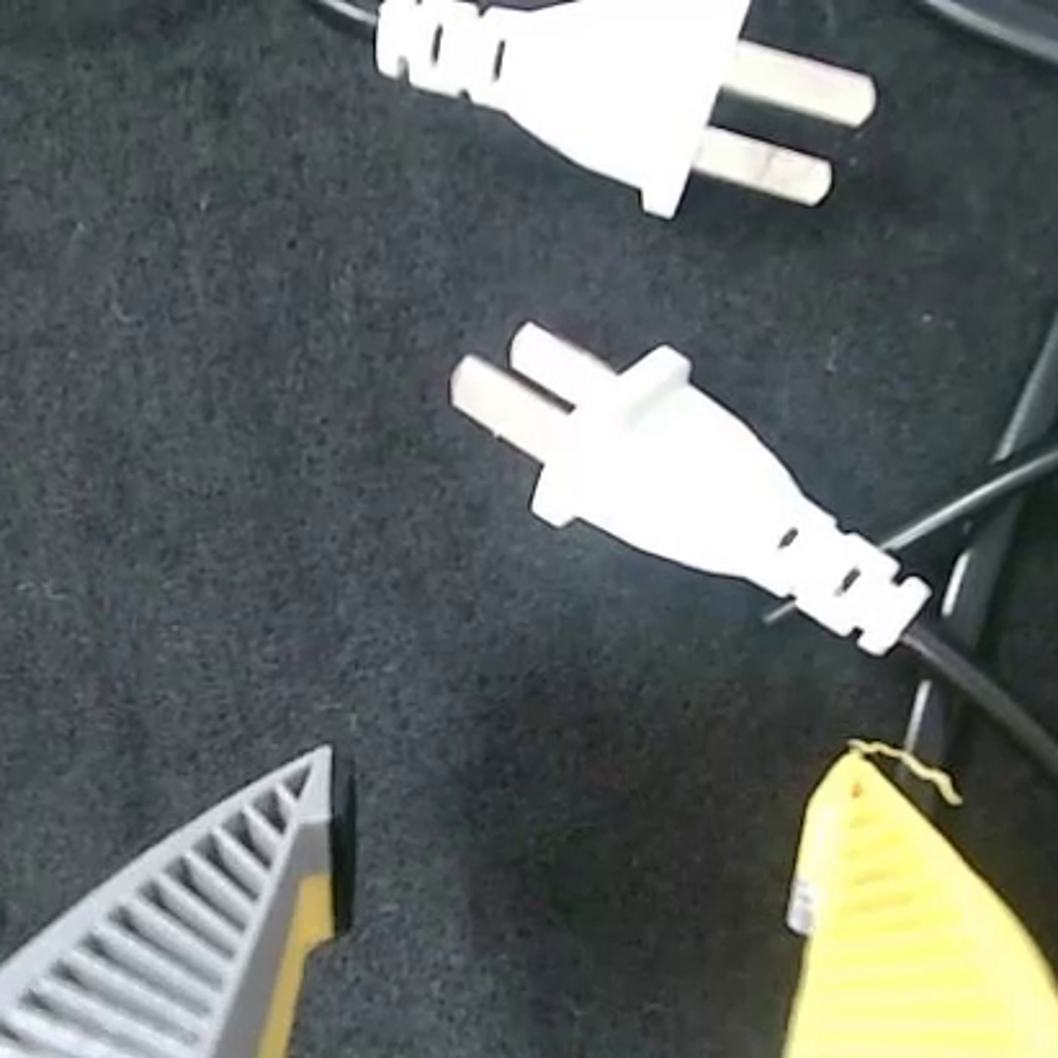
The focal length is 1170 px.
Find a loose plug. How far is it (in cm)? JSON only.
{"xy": [675, 477], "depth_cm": 12.1}
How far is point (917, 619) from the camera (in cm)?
12.4
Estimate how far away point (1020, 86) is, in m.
0.130
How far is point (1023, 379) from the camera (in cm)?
12.7
